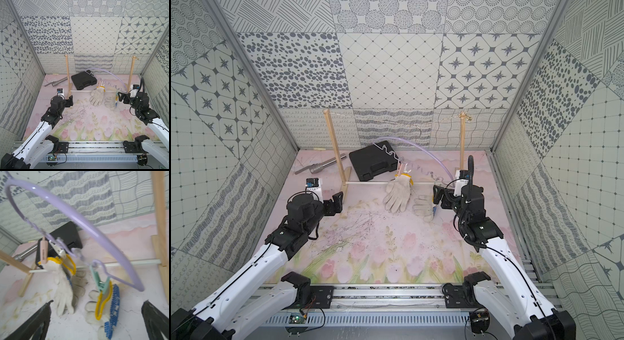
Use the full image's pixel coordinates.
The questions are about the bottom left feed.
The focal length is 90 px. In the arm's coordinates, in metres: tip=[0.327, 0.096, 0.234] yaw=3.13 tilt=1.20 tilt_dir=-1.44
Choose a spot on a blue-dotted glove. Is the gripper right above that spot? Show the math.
Blue-dotted glove: pixel (113, 302)
Spot straight below the gripper: (123, 328)
Offset right in the image ≈ -0.011 m
Offset up in the image ≈ 0.048 m
Image right, in the arm's axes = (cos(yaw), sin(yaw)) = (cos(3.13), sin(3.13)) = (-1.000, 0.012)
Image up, in the arm's axes = (-sin(yaw), cos(yaw)) = (-0.012, -1.000)
Move = offset right · image right + offset up · image up = -0.011 · (-1.000, 0.012) + 0.048 · (-0.012, -1.000) = (0.010, -0.048) m
Goal = tip + move = (0.327, 0.096) + (0.010, -0.048) = (0.337, 0.048) m
Distance to move = √(0.010² + (-0.048)²) = 0.049 m
Lined up (within 0.02 m)? 0.049 ≥ 0.02, so no
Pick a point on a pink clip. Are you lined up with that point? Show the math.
Pink clip: pixel (43, 253)
Spot straight below the gripper: (123, 328)
Offset right in the image ≈ -0.179 m
Offset up in the image ≈ 0.154 m
Image right, in the arm's axes = (cos(yaw), sin(yaw)) = (cos(3.13), sin(3.13)) = (-1.000, 0.012)
Image up, in the arm's axes = (-sin(yaw), cos(yaw)) = (-0.012, -1.000)
Move = offset right · image right + offset up · image up = -0.179 · (-1.000, 0.012) + 0.154 · (-0.012, -1.000) = (0.177, -0.156) m
Goal = tip + move = (0.327, 0.096) + (0.177, -0.156) = (0.504, -0.060) m
Distance to move = √(0.177² + (-0.156)²) = 0.236 m
Lined up (within 0.02 m)? 0.236 ≥ 0.02, so no
